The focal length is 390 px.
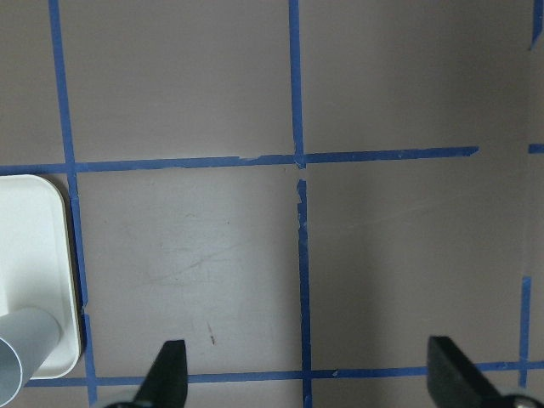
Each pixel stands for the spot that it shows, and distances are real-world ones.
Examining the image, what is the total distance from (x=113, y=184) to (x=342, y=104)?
0.25 m

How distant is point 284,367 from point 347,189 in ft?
0.69

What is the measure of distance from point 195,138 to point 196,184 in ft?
0.15

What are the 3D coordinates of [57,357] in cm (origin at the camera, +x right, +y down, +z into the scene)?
(-23.8, 16.7, 43.1)

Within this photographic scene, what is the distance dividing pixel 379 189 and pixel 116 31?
0.31 meters

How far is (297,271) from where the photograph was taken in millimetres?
426

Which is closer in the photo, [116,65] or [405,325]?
[116,65]

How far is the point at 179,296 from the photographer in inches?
16.89

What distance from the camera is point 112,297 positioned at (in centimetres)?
43.0

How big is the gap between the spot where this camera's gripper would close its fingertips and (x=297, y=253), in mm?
263

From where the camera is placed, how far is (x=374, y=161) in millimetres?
411

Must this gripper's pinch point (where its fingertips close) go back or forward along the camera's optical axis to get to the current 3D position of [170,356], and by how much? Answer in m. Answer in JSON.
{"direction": "back", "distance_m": 0.028}

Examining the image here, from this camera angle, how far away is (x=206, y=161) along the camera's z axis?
1.349 feet

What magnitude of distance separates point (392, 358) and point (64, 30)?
48.9 cm

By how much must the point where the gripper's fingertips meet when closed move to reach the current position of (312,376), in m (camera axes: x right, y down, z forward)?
(0.030, 0.133, 0.279)

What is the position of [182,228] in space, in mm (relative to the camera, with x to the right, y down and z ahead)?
(-98, 24, 420)

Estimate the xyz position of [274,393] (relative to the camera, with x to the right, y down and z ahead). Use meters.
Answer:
(0.001, 0.210, 0.442)

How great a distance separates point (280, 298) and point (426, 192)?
192 mm

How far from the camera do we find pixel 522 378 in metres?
0.44

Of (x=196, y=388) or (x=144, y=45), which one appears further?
(x=196, y=388)

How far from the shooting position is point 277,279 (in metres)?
0.43

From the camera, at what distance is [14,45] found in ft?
1.30

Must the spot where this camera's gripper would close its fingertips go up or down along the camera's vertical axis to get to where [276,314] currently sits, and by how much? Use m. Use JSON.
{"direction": "down", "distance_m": 0.062}

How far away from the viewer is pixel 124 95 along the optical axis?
0.40m
